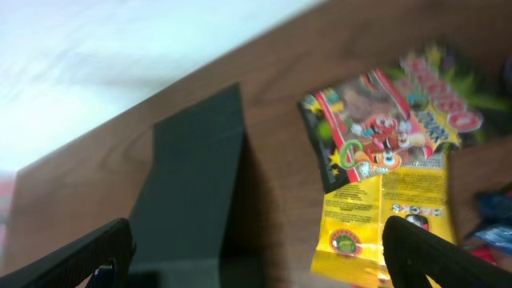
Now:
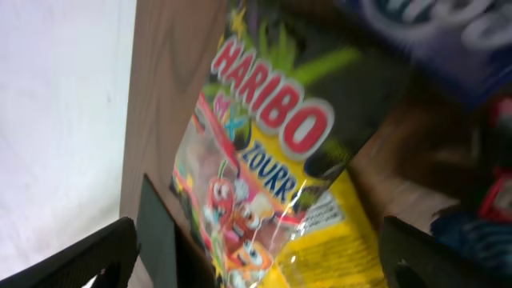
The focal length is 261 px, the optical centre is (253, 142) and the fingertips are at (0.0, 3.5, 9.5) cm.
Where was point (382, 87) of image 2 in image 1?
out of view
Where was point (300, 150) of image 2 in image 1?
[458, 127]
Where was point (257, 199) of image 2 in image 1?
[416, 135]
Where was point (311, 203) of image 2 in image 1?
[444, 151]
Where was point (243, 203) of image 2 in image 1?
[403, 133]
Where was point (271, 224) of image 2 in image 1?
[410, 151]
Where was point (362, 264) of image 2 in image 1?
[441, 190]
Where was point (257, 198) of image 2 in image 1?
[416, 134]
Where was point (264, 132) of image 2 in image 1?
[437, 110]
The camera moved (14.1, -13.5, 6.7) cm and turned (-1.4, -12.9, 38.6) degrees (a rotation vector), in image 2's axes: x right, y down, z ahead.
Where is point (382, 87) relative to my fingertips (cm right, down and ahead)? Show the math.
Same point in image 1: out of view, so can't triangulate
Estimated depth ~ 8.2 cm
Right of the camera = (x - centre x) * depth / focal length = (382 - 253) * 8.2 / 261 = 4.1 cm
Down from the camera = (y - centre y) * depth / focal length = (87 - 142) * 8.2 / 261 = -1.7 cm
Offset = (right, down, depth) - fingertips = (4.1, -1.7, 8.2) - (0.0, 3.5, 9.5) = (4.1, -5.2, -1.3) cm
Between the fingers? no
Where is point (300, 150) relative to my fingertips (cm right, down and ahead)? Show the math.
Same point in image 1: (458, 127)
Lens distortion: small
Corrected for the turn = (458, 127) rotated by (1.4, 12.9, -38.6) degrees = (497, -59)
Disparity in y = -59 - 150 = -209 px
Pixels from centre = -59 - 142 = -201 px
Depth = (focal length * move down - pixels from centre * move ahead) / disparity = (261 * (-13.5) - (-201) * 6.7) / (-209) = (-3523.5 - (-1346.7)) / (-209) = -2176.8 / (-209) = 10.4 cm
Right of the camera = (x - centre x) * depth / focal length = (300 - 253) * 10.4 / 261 = 1.9 cm
Down from the camera = (y - centre y) * depth / focal length = (150 - 142) * 10.4 / 261 = 0.3 cm
Offset = (right, down, depth) - fingertips = (1.9, 0.3, 10.4) - (0.0, 3.5, 9.5) = (1.9, -3.2, 0.9) cm
Between the fingers? no
